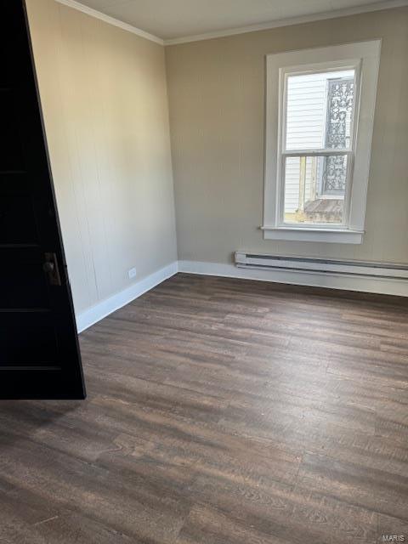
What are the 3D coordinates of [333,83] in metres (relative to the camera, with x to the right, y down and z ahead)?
(1.29, -1.87, 3.69)

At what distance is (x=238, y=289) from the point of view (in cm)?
430

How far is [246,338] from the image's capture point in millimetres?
3148

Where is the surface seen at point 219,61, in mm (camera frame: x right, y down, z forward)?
(170, -2279, 4020)

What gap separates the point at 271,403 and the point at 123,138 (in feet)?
9.37

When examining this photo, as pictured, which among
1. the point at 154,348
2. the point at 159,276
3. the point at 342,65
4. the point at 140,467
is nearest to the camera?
the point at 140,467

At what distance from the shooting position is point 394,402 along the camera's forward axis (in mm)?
2295

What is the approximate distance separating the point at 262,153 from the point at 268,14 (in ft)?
4.16

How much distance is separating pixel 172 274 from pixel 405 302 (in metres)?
2.69

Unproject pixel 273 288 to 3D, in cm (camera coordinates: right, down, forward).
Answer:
(80, 19, 429)

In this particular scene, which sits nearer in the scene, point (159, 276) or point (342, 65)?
point (342, 65)

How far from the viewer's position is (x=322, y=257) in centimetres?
416

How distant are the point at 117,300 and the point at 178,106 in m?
2.37

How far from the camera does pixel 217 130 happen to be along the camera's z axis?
4250 mm

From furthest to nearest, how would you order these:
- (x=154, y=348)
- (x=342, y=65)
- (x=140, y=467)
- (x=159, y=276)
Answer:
(x=159, y=276), (x=342, y=65), (x=154, y=348), (x=140, y=467)

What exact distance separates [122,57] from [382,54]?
2.44 meters

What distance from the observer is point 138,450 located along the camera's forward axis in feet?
6.54

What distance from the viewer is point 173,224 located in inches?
188

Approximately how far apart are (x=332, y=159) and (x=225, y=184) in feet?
3.98

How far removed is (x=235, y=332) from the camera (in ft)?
10.7

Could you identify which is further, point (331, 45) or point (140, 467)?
point (331, 45)

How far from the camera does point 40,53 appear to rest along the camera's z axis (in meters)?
2.73

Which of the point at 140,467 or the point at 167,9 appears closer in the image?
the point at 140,467
